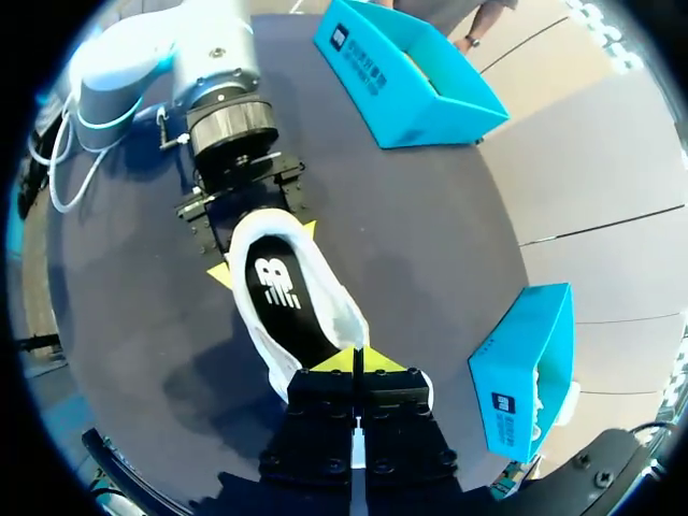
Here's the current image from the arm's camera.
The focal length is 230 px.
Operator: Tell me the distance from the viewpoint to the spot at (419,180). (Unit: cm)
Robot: About 36.7 cm.
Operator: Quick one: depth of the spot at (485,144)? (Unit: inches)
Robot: About 48.7 in.
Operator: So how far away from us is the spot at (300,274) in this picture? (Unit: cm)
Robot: About 22.4 cm.
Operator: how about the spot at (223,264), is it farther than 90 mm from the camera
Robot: Yes.
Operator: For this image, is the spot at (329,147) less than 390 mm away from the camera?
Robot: Yes.
